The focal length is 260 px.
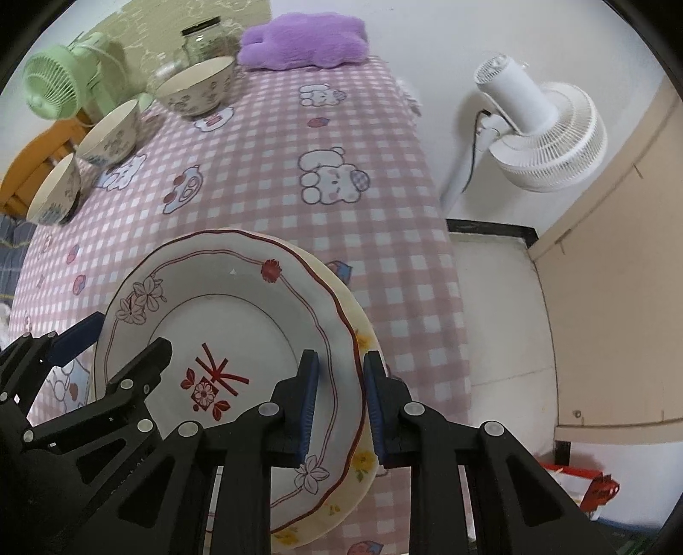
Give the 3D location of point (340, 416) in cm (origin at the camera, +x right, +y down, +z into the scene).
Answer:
(0.1, 5.6, 11.1)

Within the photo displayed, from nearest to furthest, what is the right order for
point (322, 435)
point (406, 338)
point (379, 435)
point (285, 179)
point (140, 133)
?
point (379, 435), point (322, 435), point (406, 338), point (285, 179), point (140, 133)

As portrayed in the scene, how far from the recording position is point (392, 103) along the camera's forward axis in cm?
27.6

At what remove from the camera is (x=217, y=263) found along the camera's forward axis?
0.432ft

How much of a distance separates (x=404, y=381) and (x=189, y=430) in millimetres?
137

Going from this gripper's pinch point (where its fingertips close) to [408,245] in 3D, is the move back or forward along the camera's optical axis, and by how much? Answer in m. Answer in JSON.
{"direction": "forward", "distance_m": 0.070}

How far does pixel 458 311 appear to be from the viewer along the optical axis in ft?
0.593

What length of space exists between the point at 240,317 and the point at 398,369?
4.15 inches

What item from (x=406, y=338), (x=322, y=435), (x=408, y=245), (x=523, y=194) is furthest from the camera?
(x=523, y=194)

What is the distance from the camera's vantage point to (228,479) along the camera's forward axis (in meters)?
0.047

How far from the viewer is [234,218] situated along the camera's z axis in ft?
0.693

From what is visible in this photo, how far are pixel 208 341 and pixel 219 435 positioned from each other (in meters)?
0.082

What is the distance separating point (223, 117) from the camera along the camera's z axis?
27.5 centimetres

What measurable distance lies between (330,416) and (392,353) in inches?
2.82

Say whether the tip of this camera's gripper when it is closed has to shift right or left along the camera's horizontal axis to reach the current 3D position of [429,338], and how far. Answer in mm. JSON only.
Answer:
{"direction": "right", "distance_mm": 62}

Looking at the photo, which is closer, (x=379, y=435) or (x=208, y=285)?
(x=379, y=435)

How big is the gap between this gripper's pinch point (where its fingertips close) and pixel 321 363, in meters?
0.014

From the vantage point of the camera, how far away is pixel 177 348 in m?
0.133

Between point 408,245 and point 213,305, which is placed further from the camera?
point 408,245

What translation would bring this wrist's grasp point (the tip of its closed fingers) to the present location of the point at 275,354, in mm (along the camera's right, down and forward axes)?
(-34, -4, 3)

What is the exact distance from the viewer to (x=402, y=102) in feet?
0.933

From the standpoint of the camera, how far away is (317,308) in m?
0.121

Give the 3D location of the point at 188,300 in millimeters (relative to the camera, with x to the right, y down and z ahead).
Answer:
(-91, 5, 139)

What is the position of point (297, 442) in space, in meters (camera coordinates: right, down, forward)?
(-0.012, 0.043, 0.065)

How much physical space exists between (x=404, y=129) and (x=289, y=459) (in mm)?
317

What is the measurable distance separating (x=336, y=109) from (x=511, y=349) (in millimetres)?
1025

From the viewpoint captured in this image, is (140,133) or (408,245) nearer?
(408,245)
